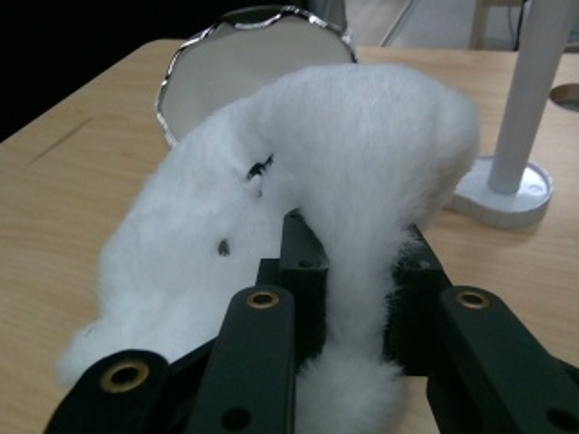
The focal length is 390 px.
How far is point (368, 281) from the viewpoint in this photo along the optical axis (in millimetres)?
78

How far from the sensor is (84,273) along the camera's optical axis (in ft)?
0.930

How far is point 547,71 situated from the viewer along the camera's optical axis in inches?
7.42

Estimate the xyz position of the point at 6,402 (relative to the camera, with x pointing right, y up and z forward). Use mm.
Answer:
(-155, -102, 224)

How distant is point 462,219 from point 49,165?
0.376 metres

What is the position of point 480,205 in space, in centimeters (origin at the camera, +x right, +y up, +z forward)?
(12.2, 0.8, 24.4)

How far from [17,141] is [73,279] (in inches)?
9.64

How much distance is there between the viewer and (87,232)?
0.313 m

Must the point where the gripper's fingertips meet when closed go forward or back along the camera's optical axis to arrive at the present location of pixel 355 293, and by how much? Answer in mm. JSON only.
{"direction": "back", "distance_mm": 33}

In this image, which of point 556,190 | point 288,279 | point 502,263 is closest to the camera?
point 288,279

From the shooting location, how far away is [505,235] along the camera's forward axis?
0.240 m

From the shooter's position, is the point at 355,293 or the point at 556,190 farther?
the point at 556,190

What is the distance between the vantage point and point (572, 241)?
0.229 metres

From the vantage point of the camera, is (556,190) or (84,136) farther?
(84,136)

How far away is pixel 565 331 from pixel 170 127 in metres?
0.249

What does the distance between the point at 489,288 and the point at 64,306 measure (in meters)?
0.266

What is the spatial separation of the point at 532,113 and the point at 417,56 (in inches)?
9.68

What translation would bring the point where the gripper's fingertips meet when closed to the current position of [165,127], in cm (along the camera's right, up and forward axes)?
(-9.0, 6.1, 13.0)

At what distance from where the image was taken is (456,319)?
6.3cm

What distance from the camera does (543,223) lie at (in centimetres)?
24.2

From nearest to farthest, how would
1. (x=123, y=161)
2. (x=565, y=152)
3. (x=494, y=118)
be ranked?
1. (x=565, y=152)
2. (x=494, y=118)
3. (x=123, y=161)

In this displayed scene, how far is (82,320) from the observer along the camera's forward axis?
25.4cm

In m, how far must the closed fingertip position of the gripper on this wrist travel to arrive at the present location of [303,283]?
0.039

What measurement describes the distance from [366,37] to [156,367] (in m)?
2.143

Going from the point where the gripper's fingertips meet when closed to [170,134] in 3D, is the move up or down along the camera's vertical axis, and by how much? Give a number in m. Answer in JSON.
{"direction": "up", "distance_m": 0.056}

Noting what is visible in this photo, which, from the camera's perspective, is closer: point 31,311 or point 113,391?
point 113,391

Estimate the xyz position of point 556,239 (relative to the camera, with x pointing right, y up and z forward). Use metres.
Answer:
(0.164, -0.014, 0.232)
